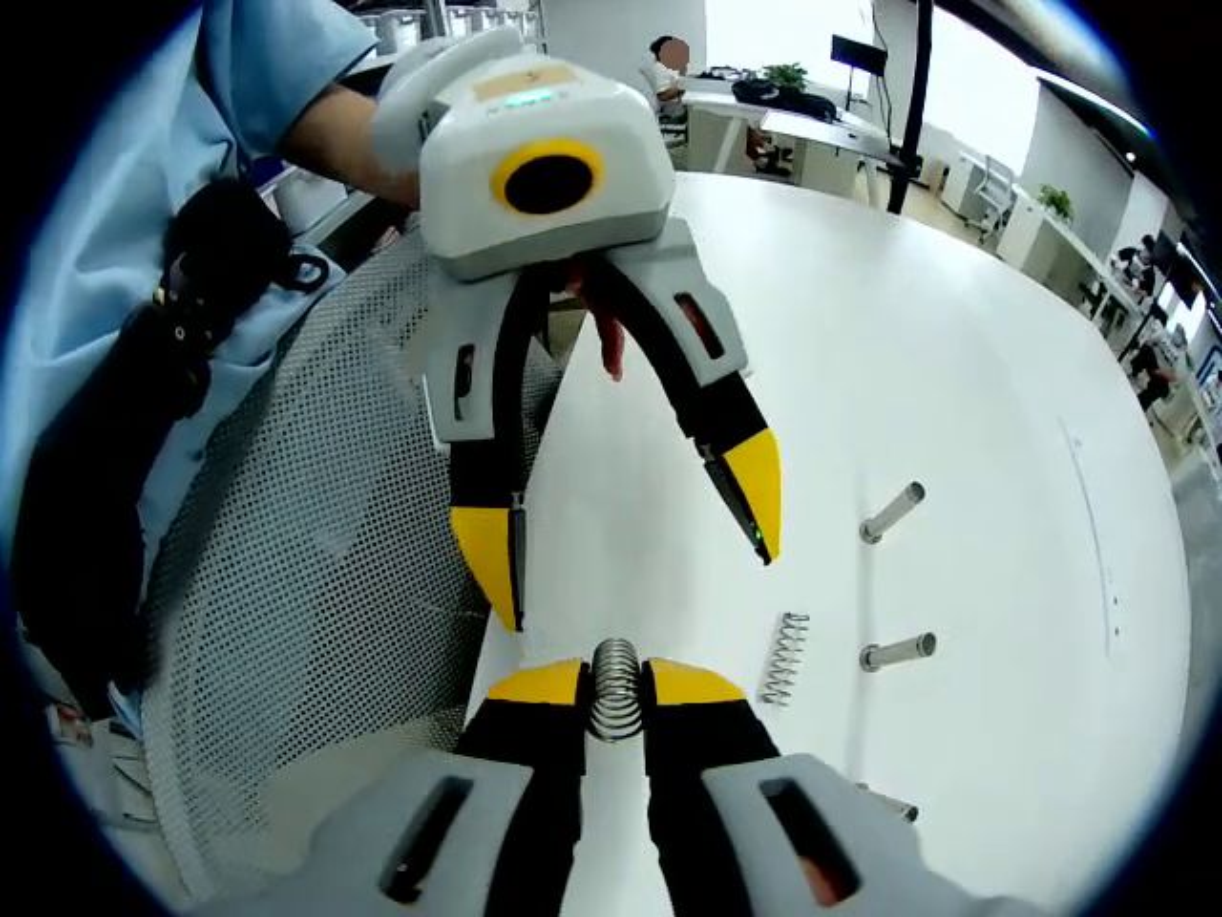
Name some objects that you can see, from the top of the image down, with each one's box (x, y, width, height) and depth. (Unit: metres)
metal cylinder pin: [859, 481, 67, 63]; 0.212 m
metal cylinder pin: [859, 632, 79, 40]; 0.174 m

